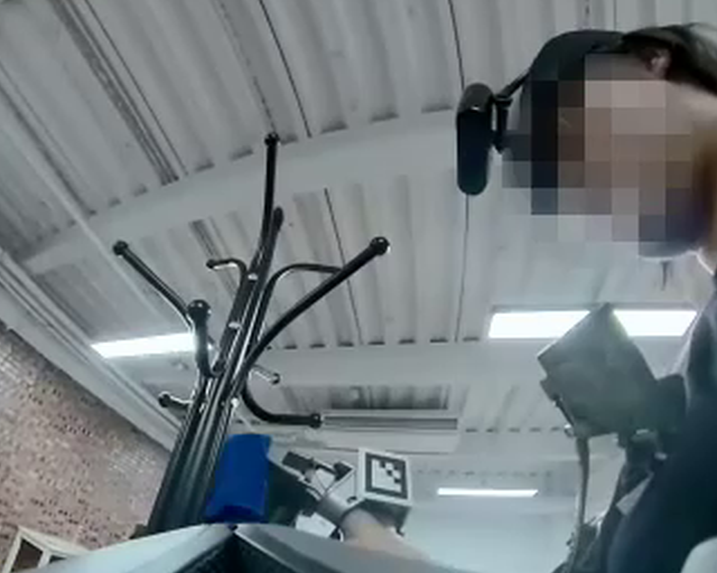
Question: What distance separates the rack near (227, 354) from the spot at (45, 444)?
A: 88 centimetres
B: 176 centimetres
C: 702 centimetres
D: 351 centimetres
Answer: D

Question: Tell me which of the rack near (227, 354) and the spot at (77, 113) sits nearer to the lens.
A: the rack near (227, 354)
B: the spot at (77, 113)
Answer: A

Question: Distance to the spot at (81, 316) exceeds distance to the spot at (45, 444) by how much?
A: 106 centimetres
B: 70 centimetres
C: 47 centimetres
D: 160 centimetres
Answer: B

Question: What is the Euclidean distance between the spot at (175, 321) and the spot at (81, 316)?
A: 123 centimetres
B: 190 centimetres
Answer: A

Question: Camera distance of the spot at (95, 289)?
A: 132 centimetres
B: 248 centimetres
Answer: B

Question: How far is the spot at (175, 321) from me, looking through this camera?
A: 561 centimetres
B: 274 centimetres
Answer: B

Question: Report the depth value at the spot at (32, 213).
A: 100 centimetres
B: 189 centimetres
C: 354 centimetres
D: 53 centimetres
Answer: B

